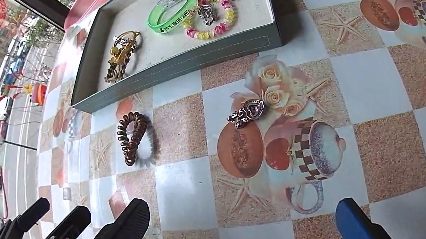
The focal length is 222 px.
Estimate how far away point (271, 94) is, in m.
0.194
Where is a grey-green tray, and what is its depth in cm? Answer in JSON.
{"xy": [175, 69], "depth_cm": 21.4}
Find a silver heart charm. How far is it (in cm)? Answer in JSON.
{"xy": [246, 113], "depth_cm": 19.0}
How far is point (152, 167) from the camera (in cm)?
21.7
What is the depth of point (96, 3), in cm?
63.5
